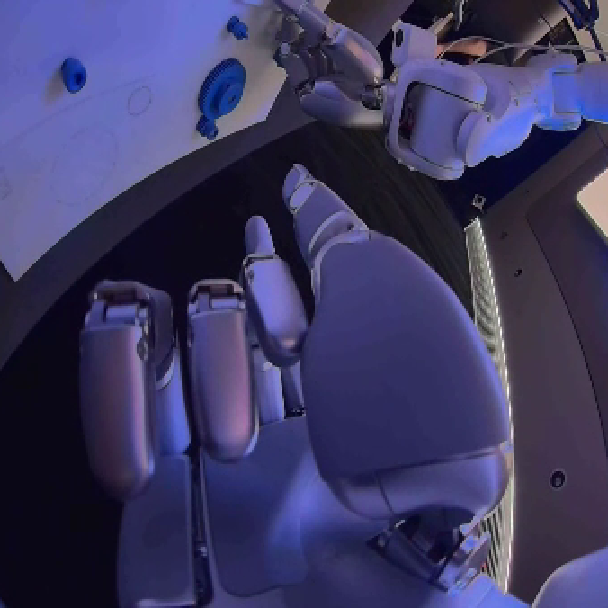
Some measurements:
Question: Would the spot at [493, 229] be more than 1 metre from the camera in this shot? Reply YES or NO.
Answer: YES.

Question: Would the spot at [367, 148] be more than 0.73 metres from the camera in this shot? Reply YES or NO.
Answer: YES.

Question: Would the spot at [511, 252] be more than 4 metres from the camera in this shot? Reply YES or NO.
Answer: NO.

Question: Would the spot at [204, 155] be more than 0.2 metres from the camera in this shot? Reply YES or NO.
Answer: YES.

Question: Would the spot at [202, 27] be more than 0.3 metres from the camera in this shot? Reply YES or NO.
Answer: NO.

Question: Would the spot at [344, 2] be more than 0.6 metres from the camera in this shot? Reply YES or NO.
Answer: NO.

